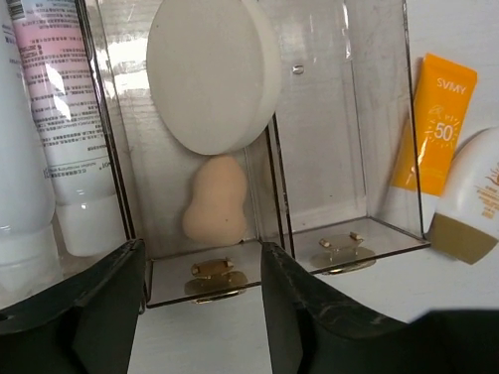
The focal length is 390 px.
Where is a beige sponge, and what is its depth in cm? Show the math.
Pixel: (215, 202)
Edges: (214, 157), (214, 246)
Size in pixels = 246 - 157 = 89 px
Real size ~ 5.4 cm
Depth = focal length * real size / size in pixels = 390 * 5.4 / 89 = 23.7 cm
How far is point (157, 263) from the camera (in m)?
0.26
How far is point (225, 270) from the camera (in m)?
0.23
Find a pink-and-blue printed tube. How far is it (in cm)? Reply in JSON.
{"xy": [59, 83], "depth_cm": 19.1}
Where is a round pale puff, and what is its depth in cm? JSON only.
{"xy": [213, 63], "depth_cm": 19.1}
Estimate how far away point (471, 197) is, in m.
0.26
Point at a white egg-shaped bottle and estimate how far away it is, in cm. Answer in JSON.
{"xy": [481, 192], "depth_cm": 26.2}
